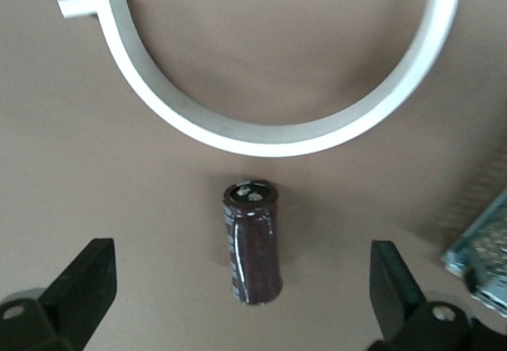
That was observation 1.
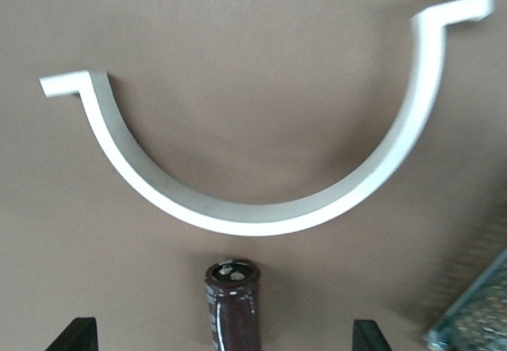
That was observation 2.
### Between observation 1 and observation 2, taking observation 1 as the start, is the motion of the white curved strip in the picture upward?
no

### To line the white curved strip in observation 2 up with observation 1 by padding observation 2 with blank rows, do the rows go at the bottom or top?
bottom

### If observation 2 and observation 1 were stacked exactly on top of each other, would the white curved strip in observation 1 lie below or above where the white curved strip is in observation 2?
above

